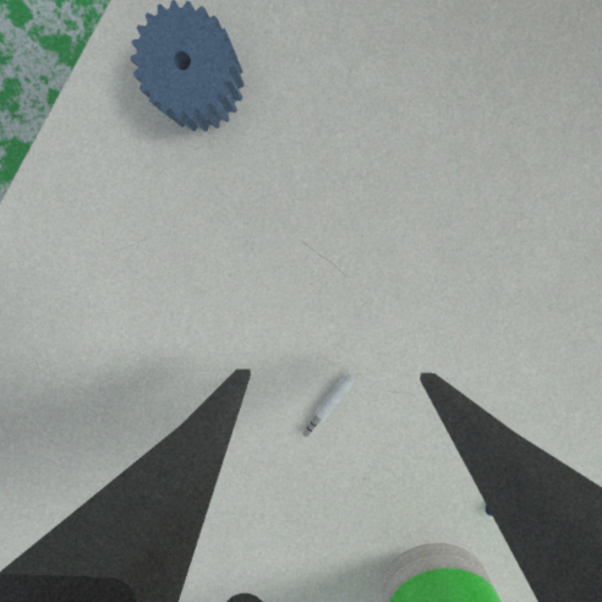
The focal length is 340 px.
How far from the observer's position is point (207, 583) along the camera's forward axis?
0.668 ft

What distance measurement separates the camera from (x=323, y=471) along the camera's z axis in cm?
18.6

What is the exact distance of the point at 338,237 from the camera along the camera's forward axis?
16.1cm

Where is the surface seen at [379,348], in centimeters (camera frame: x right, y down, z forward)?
(4.0, 2.4, 17.1)

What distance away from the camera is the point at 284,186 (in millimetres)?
157

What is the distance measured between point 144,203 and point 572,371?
8.81 inches

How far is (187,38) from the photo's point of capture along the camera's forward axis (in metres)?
0.129

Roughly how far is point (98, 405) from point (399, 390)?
0.158 metres

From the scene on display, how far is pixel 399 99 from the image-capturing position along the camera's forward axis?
148 millimetres

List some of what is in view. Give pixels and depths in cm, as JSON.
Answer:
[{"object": "gear", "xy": [206, 71], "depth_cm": 13.1}, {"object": "plug", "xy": [330, 401], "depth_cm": 17.0}]

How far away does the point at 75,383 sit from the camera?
0.180 meters

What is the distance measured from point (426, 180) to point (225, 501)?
197mm

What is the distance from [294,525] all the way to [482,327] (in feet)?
0.493

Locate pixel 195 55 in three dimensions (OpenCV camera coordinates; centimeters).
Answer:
(-4.0, -9.2, 13.0)

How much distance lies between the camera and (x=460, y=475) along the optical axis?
18.4cm
